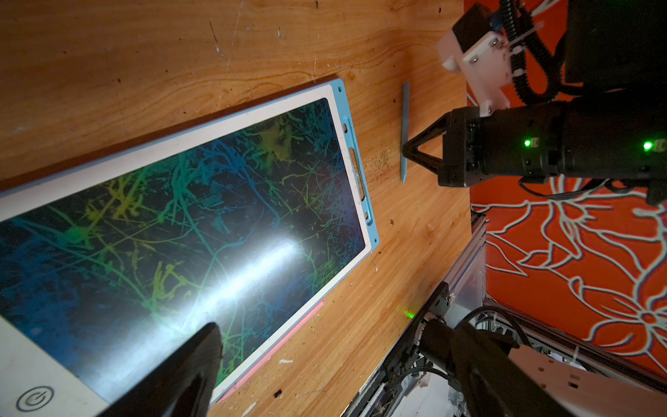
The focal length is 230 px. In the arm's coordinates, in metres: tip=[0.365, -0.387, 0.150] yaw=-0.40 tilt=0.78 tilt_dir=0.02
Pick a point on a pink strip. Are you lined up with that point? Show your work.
Pink strip: pixel (272, 351)
Spot straight below the gripper: (234, 249)
Error right in the image ≈ 0.029 m
Error up in the image ≈ -0.104 m
Image right, in the arm's axes = (cos(yaw), sin(yaw)) = (cos(-0.40), sin(-0.40)) = (0.921, -0.389)
Image up, in the arm's axes = (-sin(yaw), cos(yaw)) = (0.389, 0.921)
Move = error right × image right + error up × image up = 0.029 × (0.921, -0.389) + (-0.104) × (0.389, 0.921) = (-0.014, -0.107) m
Goal = tip + move = (0.365, -0.387) + (-0.014, -0.107) = (0.351, -0.494) m
Distance to move = √((-0.014)² + (-0.107)²) = 0.108 m
Lined up (within 0.02 m)? 0.108 ≥ 0.02, so no
